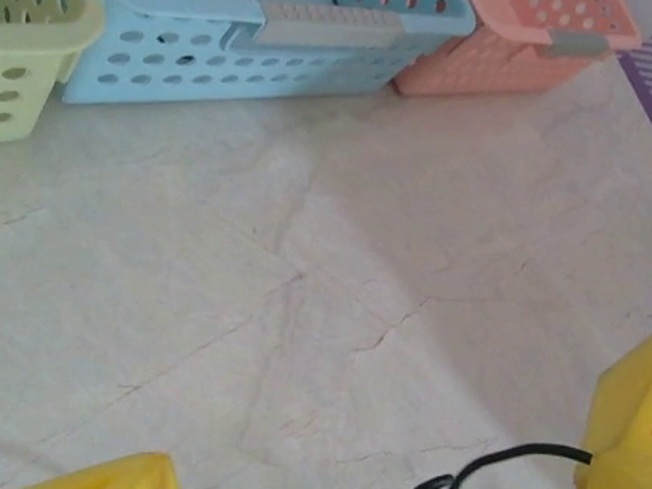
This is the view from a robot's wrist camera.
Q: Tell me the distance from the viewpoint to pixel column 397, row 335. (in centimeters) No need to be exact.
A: 33 cm
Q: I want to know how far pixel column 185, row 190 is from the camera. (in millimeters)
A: 296 mm
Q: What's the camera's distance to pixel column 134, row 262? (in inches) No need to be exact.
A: 11 in
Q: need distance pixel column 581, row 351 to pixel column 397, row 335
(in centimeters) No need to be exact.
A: 16 cm
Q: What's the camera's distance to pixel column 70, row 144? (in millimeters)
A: 275 mm
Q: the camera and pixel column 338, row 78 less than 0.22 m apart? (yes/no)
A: no
